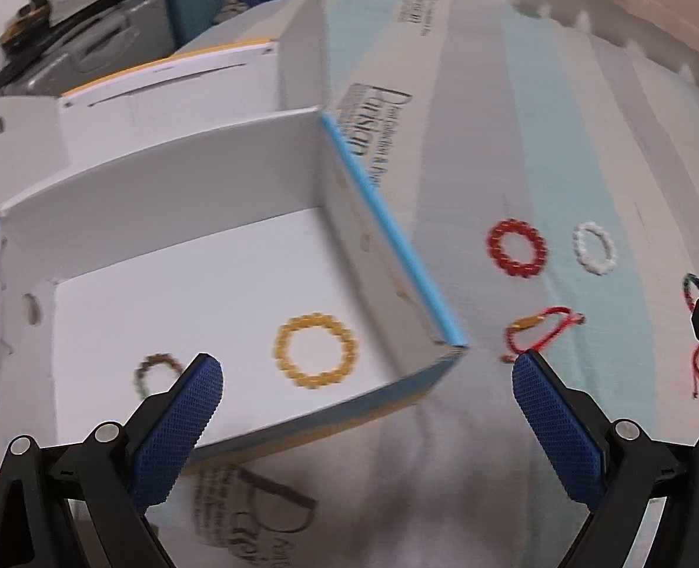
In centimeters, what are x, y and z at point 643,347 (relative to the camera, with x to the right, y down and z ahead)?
(32.3, 7.7, 29.8)

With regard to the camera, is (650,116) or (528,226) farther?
(650,116)

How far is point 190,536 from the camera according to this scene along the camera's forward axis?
0.765ft

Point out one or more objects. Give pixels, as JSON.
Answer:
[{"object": "amber bracelet", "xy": [315, 351]}, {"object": "brown bracelet", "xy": [156, 370]}]

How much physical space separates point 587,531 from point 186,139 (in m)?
0.32

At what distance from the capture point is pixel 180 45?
72.8 cm

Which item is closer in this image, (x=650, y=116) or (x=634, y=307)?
(x=634, y=307)

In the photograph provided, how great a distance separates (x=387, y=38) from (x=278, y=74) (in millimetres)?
364

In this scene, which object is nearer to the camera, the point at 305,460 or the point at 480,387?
the point at 305,460

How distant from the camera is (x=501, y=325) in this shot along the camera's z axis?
316 millimetres

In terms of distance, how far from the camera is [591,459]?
0.198 ft

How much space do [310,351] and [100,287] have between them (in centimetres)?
23.5

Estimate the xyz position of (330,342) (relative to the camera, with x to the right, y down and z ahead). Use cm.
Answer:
(-1.6, 4.9, 30.2)

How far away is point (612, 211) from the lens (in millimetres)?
405

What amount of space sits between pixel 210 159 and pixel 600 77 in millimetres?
939

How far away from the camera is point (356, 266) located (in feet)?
1.06

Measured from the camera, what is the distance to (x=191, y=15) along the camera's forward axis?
69.1 centimetres

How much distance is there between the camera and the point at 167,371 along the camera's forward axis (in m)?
0.28
